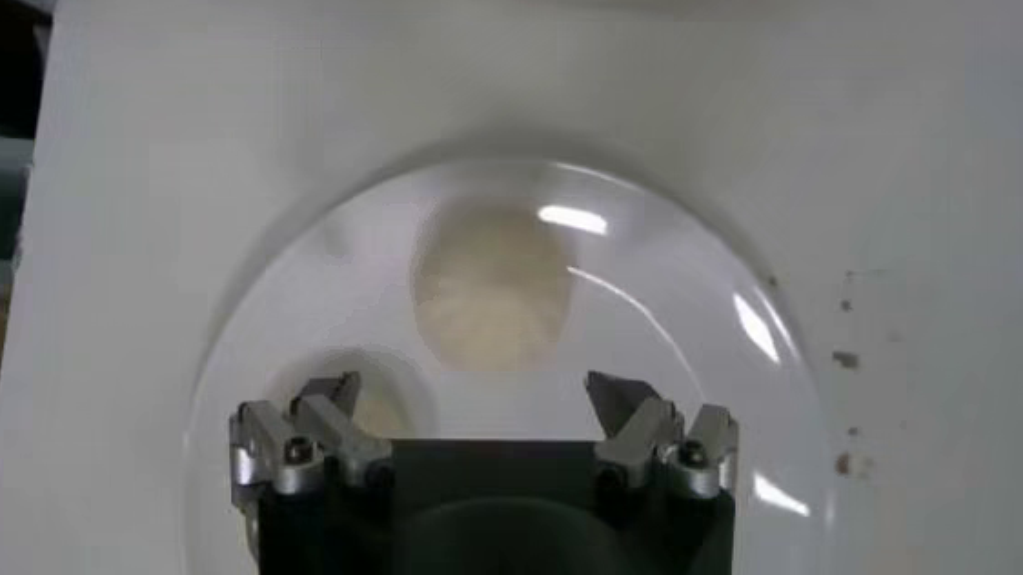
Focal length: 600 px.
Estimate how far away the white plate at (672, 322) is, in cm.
29.6
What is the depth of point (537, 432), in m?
0.302
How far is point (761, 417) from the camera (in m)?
0.304
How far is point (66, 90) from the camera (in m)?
0.312
